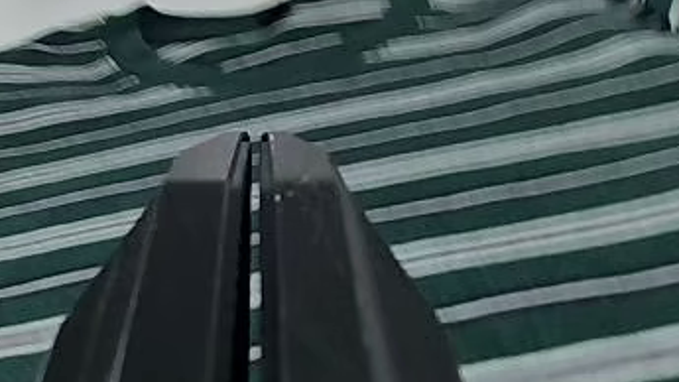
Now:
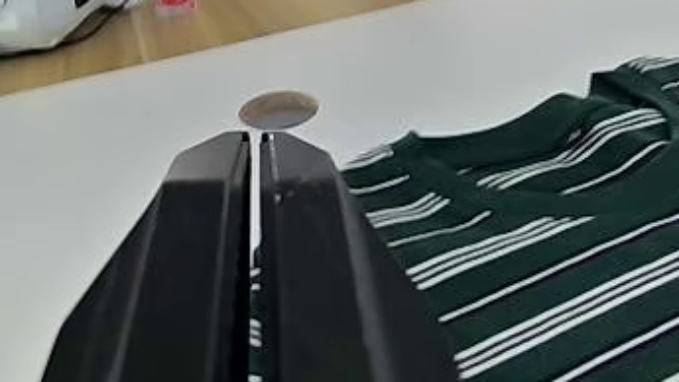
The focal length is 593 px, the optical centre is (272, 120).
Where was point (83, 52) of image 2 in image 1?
out of view
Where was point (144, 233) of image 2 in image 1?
on the gripper
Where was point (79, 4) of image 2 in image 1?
out of view
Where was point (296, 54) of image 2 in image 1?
out of view
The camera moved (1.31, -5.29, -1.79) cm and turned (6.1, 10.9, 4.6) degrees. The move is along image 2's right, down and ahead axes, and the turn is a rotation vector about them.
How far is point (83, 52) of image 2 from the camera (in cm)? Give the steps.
Same point in image 1: out of view, so can't triangulate
Estimated depth ≈ 48.2 cm
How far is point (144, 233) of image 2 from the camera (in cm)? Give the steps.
Same point in image 1: it moves with the camera, so can't triangulate
Estimated depth ≈ 6.8 cm
